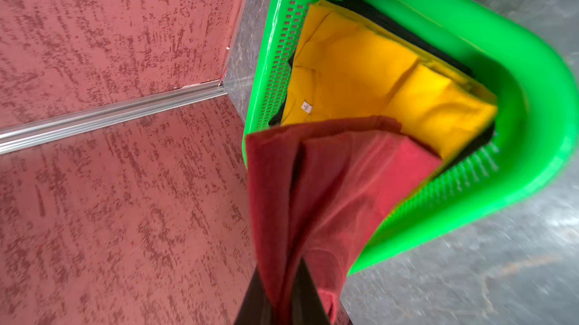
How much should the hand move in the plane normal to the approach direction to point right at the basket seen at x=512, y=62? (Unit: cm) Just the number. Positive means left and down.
(-13.7, -6.8)
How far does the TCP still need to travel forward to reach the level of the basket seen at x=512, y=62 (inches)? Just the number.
2.8
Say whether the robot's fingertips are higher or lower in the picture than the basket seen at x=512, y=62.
lower
